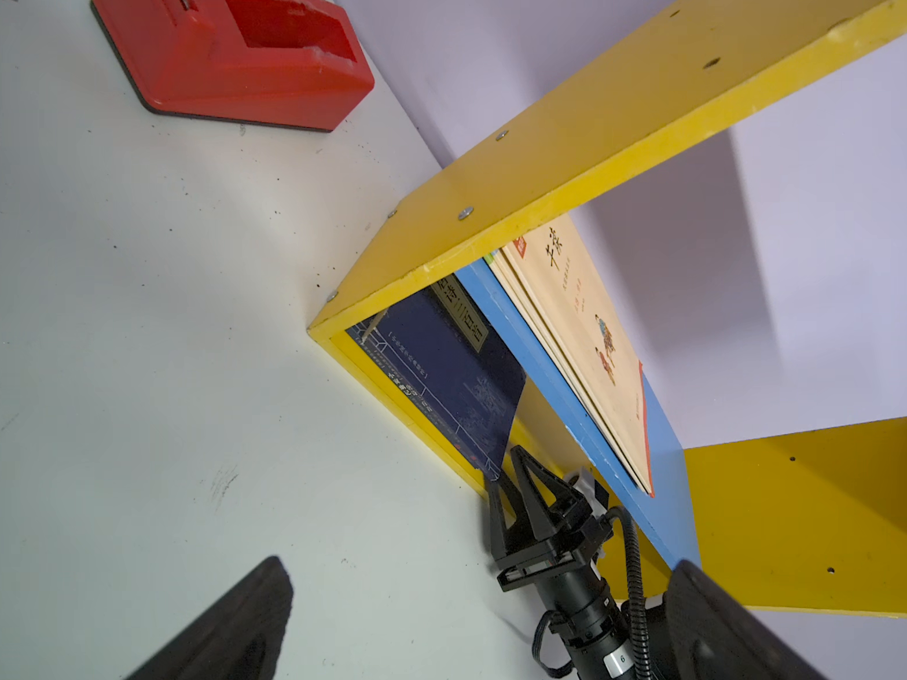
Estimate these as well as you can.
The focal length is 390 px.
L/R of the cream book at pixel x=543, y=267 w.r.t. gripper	right
